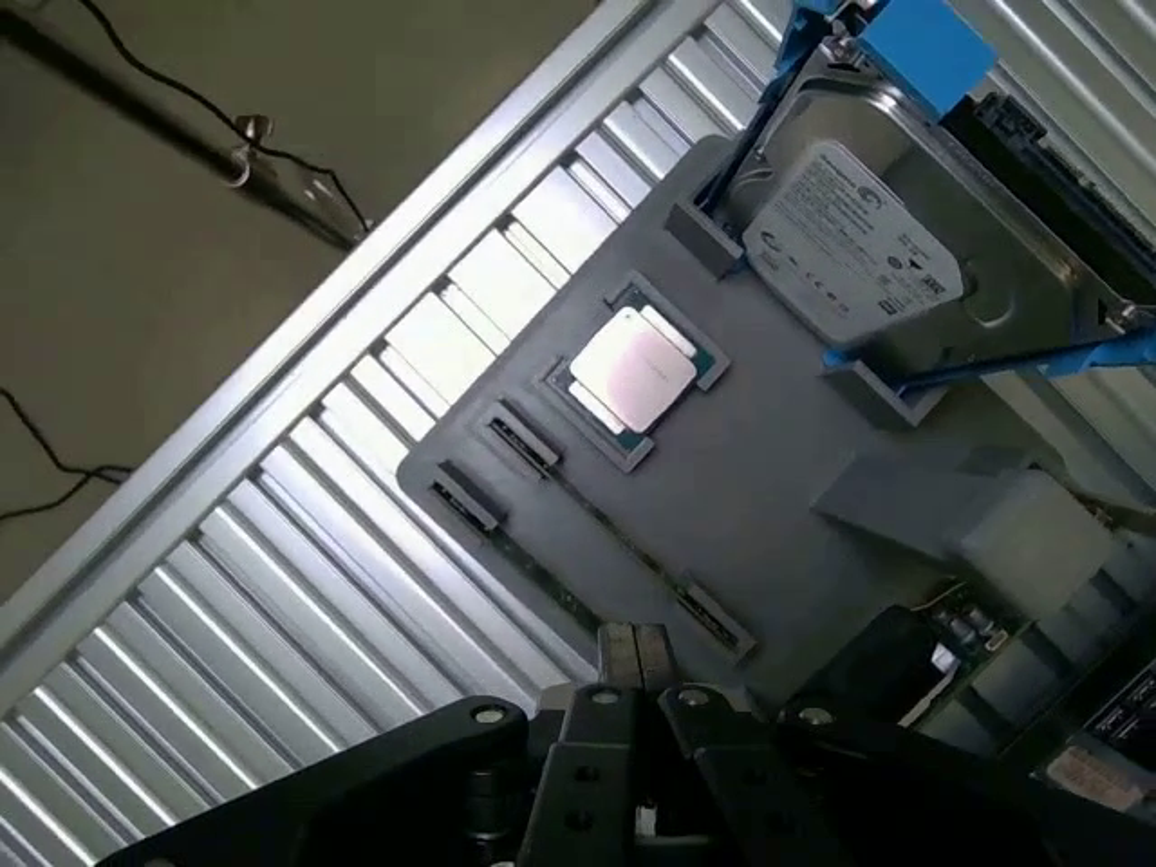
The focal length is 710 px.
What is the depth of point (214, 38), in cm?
117.4
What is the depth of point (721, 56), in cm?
31.4
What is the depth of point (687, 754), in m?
0.093
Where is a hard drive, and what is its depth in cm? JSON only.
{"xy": [869, 217], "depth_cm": 20.1}
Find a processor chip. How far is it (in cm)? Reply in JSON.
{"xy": [633, 369], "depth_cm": 29.3}
